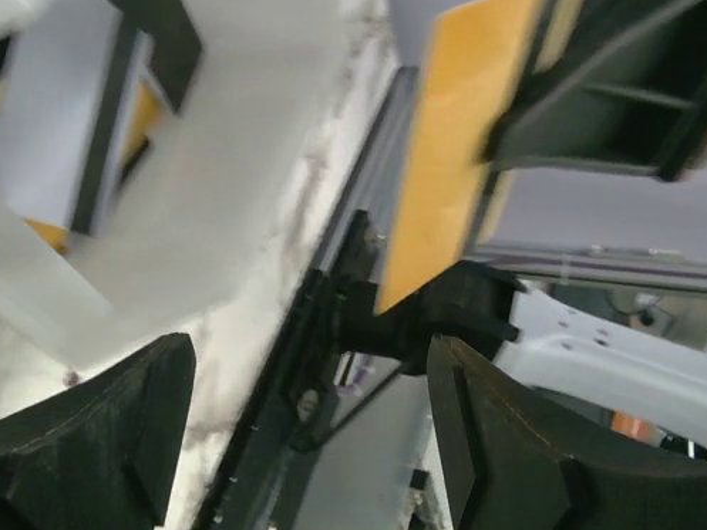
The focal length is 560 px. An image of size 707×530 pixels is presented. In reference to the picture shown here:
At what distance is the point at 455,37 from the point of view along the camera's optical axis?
0.109 meters

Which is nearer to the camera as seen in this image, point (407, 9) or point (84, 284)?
point (84, 284)

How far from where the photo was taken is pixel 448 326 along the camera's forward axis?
1.365 feet

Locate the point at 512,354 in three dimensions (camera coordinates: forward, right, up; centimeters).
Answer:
(40.8, 11.6, -6.5)

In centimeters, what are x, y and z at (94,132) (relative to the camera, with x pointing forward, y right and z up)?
(20.7, -9.8, 5.0)

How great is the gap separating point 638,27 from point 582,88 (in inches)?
0.75

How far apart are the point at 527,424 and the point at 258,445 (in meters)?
0.339

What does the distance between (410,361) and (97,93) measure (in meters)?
0.311

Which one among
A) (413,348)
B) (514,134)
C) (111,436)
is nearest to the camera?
(111,436)

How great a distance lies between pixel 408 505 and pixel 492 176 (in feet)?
2.653

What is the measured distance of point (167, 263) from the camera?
21.0 cm

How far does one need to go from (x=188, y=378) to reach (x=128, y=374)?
0.030m

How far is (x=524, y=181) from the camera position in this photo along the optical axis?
27.81 inches

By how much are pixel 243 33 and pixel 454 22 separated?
0.614 feet

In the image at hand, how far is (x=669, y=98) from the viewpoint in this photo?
0.173m

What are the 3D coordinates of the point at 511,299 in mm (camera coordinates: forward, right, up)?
(435, 122, -27)

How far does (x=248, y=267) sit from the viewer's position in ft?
0.687

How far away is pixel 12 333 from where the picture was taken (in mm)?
203

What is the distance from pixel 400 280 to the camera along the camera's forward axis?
157 mm

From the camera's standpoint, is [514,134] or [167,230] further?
[167,230]

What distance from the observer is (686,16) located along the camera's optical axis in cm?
17.0

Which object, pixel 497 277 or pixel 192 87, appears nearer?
pixel 192 87

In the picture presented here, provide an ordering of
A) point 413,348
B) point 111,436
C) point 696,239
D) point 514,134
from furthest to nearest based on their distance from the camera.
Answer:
1. point 696,239
2. point 413,348
3. point 514,134
4. point 111,436
